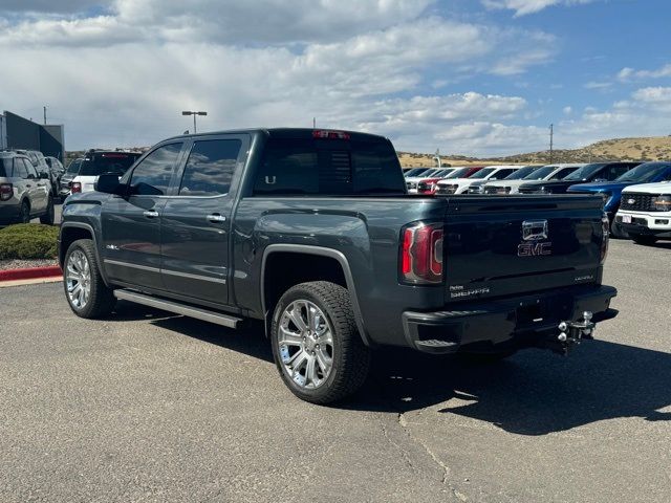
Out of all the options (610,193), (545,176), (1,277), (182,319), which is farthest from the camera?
(545,176)

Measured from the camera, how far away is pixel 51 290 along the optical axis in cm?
946

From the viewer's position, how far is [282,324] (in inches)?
206

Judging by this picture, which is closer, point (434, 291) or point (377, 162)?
point (434, 291)

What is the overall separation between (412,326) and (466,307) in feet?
1.24

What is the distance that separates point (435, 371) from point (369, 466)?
6.56 feet

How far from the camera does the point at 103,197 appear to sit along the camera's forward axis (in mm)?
7344

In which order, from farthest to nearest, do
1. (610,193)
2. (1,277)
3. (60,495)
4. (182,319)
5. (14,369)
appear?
(610,193) → (1,277) → (182,319) → (14,369) → (60,495)

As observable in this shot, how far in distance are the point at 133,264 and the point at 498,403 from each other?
362 centimetres

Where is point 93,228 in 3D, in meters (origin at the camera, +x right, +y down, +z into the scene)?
(-2.47, -0.23, 7.41)

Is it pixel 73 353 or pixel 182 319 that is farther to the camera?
pixel 182 319

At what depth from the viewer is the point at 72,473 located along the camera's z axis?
390cm

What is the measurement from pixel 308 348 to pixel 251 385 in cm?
69

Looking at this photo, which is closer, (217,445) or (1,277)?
(217,445)

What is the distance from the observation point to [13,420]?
4699 mm

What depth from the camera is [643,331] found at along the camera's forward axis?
7246 millimetres

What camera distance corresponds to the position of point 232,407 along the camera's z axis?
16.3ft

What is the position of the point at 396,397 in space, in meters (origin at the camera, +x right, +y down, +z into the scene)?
(0.44, 1.05, 5.21)

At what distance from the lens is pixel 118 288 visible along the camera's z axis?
7465 millimetres

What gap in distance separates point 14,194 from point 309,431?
40.1 feet

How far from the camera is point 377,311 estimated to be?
4.51 m

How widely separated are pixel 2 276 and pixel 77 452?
22.5ft

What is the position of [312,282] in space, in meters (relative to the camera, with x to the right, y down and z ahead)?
(-0.16, 0.22, 5.14)
